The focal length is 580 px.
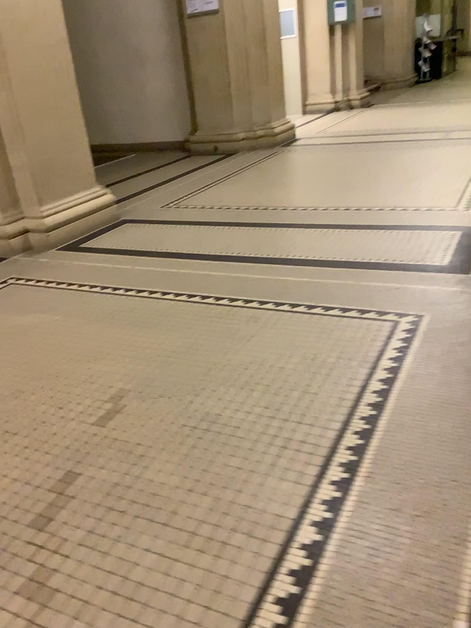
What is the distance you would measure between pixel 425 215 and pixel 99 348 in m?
2.40

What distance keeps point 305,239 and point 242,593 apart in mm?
2622

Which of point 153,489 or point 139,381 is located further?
point 139,381

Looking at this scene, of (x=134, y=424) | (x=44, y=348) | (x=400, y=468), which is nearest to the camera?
(x=400, y=468)

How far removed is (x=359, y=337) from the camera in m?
2.33

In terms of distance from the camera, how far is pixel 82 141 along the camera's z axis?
4.33m

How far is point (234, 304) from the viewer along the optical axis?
2.78m

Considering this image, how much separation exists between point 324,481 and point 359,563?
0.93ft

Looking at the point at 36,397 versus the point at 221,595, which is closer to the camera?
the point at 221,595

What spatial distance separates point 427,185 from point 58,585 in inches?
160

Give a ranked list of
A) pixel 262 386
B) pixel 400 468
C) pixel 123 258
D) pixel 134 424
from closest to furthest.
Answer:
pixel 400 468
pixel 134 424
pixel 262 386
pixel 123 258

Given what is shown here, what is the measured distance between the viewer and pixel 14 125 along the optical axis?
3809 mm

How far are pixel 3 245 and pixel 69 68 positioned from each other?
1.29 meters

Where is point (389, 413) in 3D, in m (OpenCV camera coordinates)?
(0.49, 0.31, 1.83)

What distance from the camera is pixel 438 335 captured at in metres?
2.28

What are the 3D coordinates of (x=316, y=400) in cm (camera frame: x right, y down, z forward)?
(27, 29, 194)

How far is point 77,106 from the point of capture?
4.22m

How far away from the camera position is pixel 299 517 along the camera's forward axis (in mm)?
1462

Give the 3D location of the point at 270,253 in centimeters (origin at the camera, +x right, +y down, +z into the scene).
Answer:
(21, -36, 345)

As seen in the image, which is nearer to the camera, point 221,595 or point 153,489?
point 221,595

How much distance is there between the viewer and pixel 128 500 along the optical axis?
158cm

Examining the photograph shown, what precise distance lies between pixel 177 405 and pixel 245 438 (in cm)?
32

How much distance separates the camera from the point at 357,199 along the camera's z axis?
4336 mm
